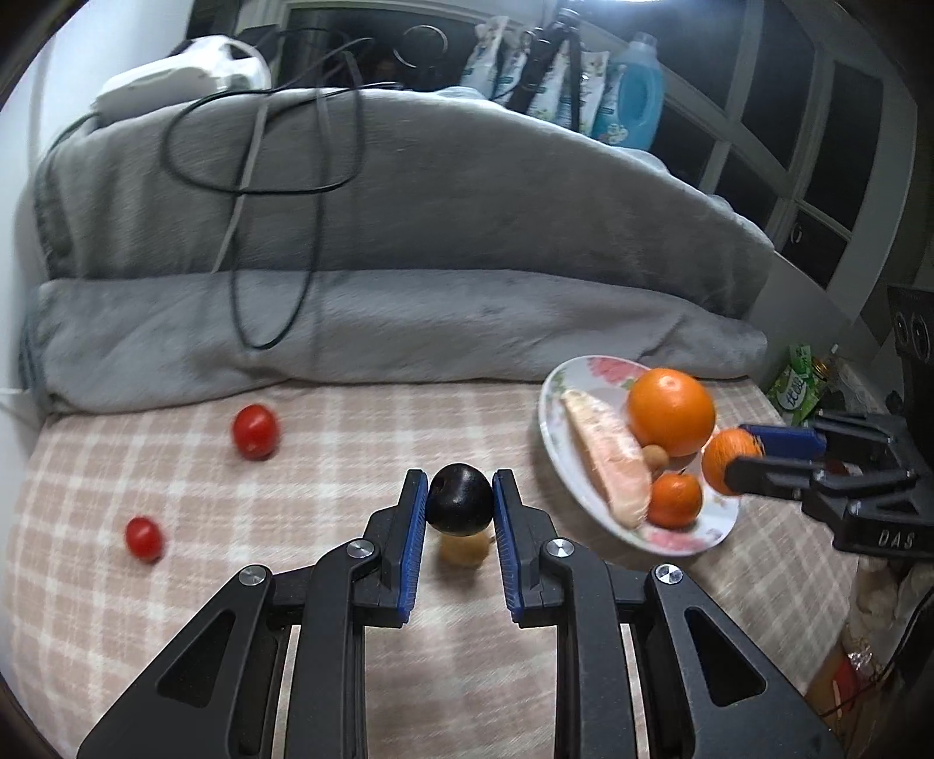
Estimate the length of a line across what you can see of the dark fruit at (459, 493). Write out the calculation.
Actual span: about 2.4 cm
Endpoints: (459, 463), (459, 535)
Apparent span = 535 - 463 = 72 px
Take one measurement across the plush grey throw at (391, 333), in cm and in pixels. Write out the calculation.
Actual span: about 8.0 cm
Endpoints: (389, 270), (394, 381)
Apparent span = sqrt((394 - 389)^2 + (381 - 270)^2) = 111 px
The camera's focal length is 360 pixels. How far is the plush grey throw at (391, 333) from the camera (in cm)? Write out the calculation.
Depth = focal length * actual span / apparent span = 360 * 8.0 / 111 = 25.9 cm
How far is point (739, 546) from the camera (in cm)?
20.5
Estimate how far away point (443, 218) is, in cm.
24.1
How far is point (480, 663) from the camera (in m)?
0.137
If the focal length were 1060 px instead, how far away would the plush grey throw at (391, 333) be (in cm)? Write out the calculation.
Depth = focal length * actual span / apparent span = 1060 * 8.0 / 111 = 76.4 cm
